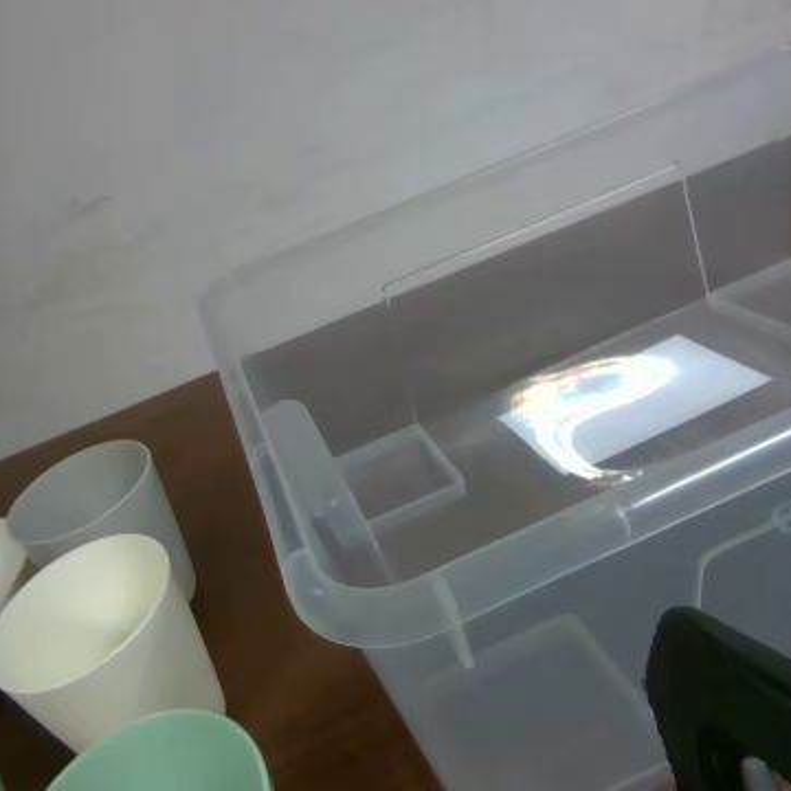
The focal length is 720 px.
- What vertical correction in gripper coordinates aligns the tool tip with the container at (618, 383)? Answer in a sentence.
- The TCP, moving up or down in the end effector's frame to center on the container at (618, 383), needs to go 10.2 centimeters down.
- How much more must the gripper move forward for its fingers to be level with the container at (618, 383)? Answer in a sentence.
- Measured along the approach axis, the fingertips are short of the container at (618, 383) by 30.3 centimeters.
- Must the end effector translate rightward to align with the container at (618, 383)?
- yes
